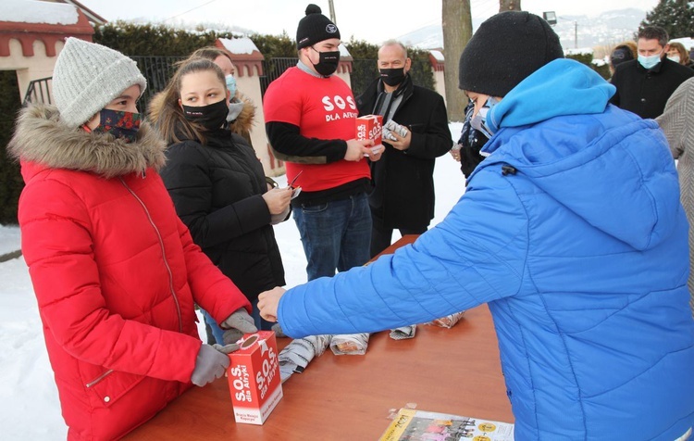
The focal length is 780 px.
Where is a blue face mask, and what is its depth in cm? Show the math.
Position in the image: (482, 118)
Edges: (480, 132), (489, 96)
Apparent span = √((489 - 480)² + (132 - 96)²) = 37 px
Real span ≈ 8.6 cm
Depth = focal length · real span / apparent span = 780 · 8.6 / 37 = 181.3 cm
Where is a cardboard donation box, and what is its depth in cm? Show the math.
Position in the image: (254, 378)
Edges: (251, 423), (258, 331)
Apparent span = √((258 - 251)² + (423 - 331)²) = 92 px
Real span ≈ 23.0 cm
Depth = focal length · real span / apparent span = 780 · 23.0 / 92 = 195.0 cm
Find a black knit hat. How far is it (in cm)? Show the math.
Position in the image: (506, 53)
Edges: (458, 81), (550, 27)
Apparent span = √((550 - 458)² + (81 - 27)²) = 107 px
Real span ≈ 23.6 cm
Depth = focal length · real span / apparent span = 780 · 23.6 / 107 = 172.0 cm
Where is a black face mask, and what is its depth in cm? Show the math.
Position in the image: (208, 114)
Edges: (184, 115), (228, 113)
Apparent span = √((228 - 184)² + (115 - 113)²) = 44 px
Real span ≈ 14.7 cm
Depth = focal length · real span / apparent span = 780 · 14.7 / 44 = 260.6 cm
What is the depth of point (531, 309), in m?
1.620
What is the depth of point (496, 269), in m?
1.601
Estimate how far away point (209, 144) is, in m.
2.686
